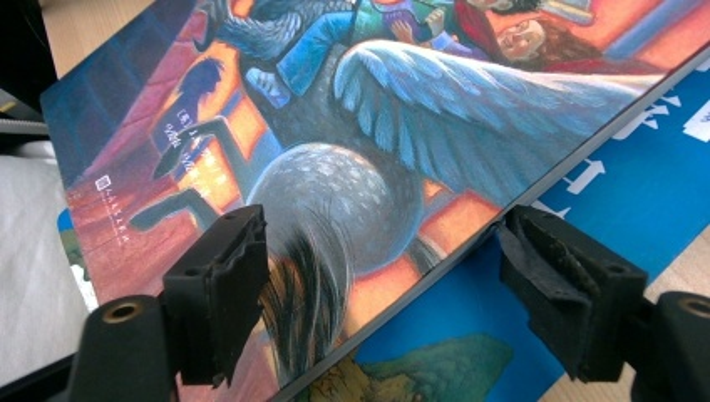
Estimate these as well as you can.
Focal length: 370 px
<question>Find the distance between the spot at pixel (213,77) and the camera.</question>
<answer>Around 13.0 centimeters.</answer>
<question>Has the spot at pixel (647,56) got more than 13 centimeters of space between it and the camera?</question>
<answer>nope</answer>
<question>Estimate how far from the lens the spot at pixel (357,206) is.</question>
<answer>Depth: 9.7 centimeters.</answer>
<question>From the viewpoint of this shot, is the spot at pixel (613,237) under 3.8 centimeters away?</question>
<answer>nope</answer>
